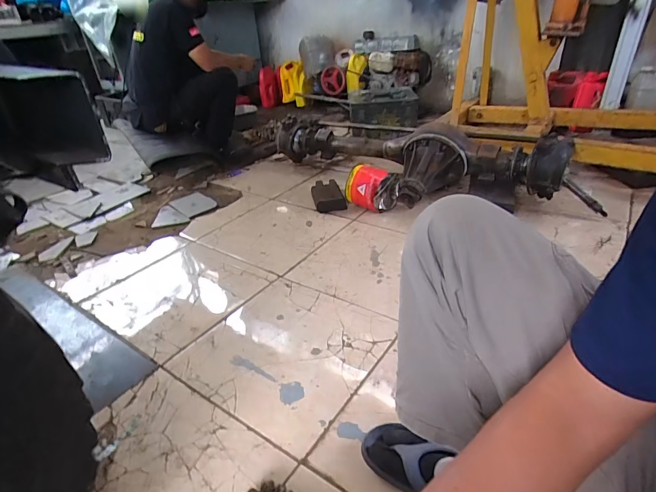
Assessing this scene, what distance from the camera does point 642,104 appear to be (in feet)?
5.988

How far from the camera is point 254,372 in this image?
850mm

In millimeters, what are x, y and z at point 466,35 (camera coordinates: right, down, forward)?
(648, -985, 1828)

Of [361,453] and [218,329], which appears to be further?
[218,329]

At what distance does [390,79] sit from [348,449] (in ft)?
7.421

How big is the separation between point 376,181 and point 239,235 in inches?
20.89

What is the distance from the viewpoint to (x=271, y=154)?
211.7cm

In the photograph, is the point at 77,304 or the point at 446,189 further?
the point at 446,189

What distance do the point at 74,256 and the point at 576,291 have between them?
4.621 ft

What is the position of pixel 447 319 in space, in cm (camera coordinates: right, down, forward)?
(13.1, 8.0, 42.9)

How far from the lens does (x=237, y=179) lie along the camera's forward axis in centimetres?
183.8

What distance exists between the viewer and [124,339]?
949mm

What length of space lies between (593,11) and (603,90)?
0.349 metres

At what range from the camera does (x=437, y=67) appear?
8.015 ft

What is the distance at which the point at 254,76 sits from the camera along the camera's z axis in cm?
240.4

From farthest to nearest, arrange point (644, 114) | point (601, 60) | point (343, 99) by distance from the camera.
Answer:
point (343, 99), point (601, 60), point (644, 114)

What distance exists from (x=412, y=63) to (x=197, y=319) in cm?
202.1

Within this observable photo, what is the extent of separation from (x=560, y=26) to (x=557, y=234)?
0.806m

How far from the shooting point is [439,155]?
4.734 feet

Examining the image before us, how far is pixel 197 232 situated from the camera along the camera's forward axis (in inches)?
57.14

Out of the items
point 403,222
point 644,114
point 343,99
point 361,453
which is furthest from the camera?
point 343,99

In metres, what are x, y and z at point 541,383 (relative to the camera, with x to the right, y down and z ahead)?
(0.177, 0.114, 0.324)

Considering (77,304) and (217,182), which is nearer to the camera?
(77,304)
